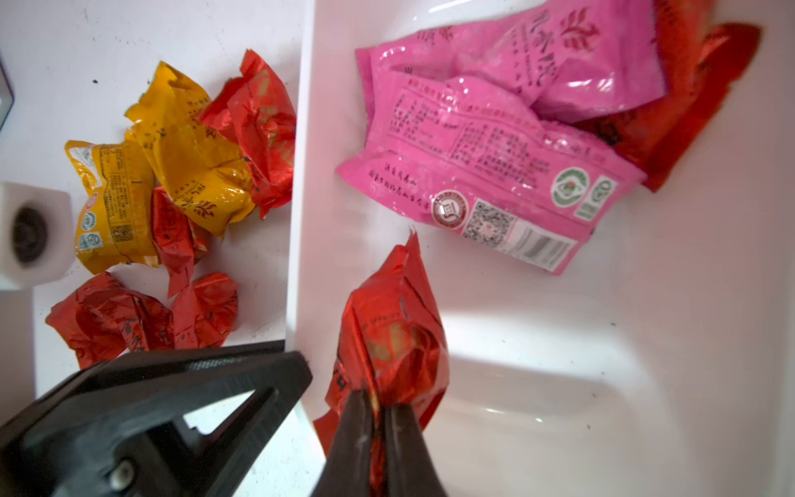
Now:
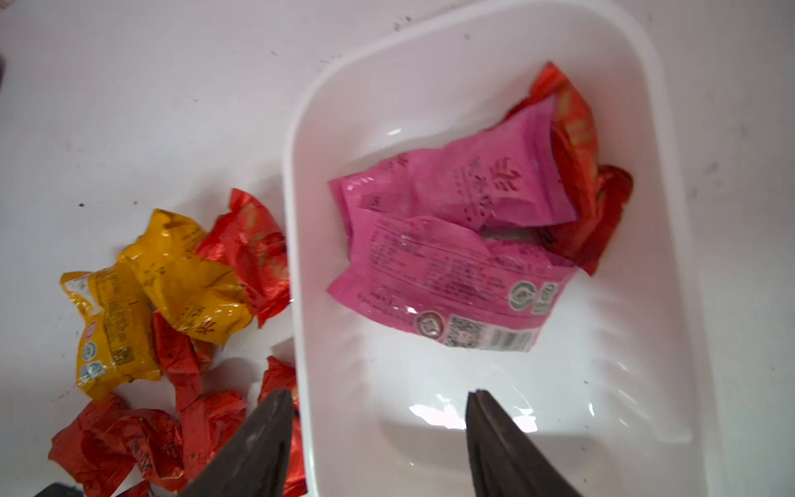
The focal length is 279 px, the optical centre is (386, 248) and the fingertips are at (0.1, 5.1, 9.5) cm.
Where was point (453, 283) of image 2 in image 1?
[488, 157]
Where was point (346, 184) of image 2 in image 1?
[375, 53]
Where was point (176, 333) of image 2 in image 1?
[175, 216]
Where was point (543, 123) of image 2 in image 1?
out of view
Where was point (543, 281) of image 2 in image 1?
[600, 173]
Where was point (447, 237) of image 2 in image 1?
[489, 103]
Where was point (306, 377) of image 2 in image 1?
[298, 250]
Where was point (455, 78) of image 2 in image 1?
out of view
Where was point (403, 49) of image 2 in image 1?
out of view
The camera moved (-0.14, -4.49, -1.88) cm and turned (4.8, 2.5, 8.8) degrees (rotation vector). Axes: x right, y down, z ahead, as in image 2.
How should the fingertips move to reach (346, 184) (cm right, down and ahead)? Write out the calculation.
Match in image 1: (375, 53)
Lens distortion: small
Without the rotation = (375, 53) rotated by (-4.8, -2.5, -8.8) degrees = (337, 90)
Shift in y = 90 - 184 = -94 px
Pixels from centre = 90 - 248 = -158 px
Depth = (focal length * move down - pixels from centre * move ahead) / shift = (279 * (-4.49) - (-158) * (-1.88)) / (-94) = (-1252.71 - 297.04) / (-94) = -1549.75 / (-94) = 16.5 cm
Right of the camera: about -2.4 cm
Down from the camera: about -3.5 cm
Offset = (right, down, depth) - fingertips = (-2.4, -3.5, 16.5) - (0.1, 5.1, 9.5) = (-2.5, -8.6, 7.0) cm
Would the fingertips close on that exact spot? no
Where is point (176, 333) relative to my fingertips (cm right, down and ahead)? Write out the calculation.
Match in image 1: (175, 216)
Lens distortion: small, but non-square pixels can throw off triangulation
Estimated depth: about 23.0 cm
Right of the camera: about -17.3 cm
Down from the camera: about 6.6 cm
Offset = (right, down, depth) - fingertips = (-17.3, 6.6, 23.0) - (0.1, 5.1, 9.5) = (-17.4, 1.5, 13.5) cm
Would the fingertips close on that exact spot? no
